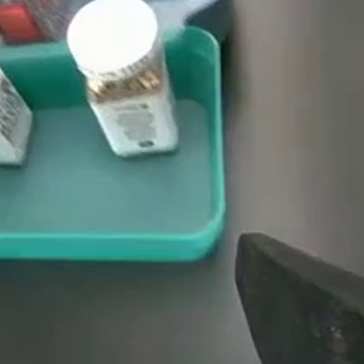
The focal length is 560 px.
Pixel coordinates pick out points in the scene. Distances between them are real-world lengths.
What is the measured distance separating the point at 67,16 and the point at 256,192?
0.197 metres

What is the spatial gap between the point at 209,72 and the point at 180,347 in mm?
158

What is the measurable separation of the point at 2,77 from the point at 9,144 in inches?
1.73

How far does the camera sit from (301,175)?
0.356 m

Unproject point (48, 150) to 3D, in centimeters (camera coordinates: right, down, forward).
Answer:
(-9.2, -2.1, 37.7)

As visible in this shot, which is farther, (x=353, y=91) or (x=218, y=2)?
(x=353, y=91)

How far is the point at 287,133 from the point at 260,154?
0.021 metres

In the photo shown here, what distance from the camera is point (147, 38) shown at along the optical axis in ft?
0.902

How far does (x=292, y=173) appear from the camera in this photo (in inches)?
14.08

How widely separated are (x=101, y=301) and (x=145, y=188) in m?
0.076

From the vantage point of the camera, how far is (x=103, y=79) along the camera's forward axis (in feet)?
0.915

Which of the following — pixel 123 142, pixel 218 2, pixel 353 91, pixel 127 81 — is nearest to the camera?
pixel 127 81

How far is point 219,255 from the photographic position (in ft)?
1.123

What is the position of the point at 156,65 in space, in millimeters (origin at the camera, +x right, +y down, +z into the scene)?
(-14, -60, 289)

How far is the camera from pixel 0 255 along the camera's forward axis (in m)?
0.337

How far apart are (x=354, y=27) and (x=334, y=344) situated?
344mm

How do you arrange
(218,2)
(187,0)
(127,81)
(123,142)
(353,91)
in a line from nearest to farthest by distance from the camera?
(127,81) → (218,2) → (123,142) → (353,91) → (187,0)

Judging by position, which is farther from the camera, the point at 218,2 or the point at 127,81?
the point at 218,2

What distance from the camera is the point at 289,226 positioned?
0.345 meters

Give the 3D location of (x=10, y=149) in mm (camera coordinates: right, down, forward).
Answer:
(-111, -21, 350)

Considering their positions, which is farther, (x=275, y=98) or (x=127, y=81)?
(x=275, y=98)

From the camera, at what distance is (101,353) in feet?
1.069

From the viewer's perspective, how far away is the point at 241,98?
1.250 ft
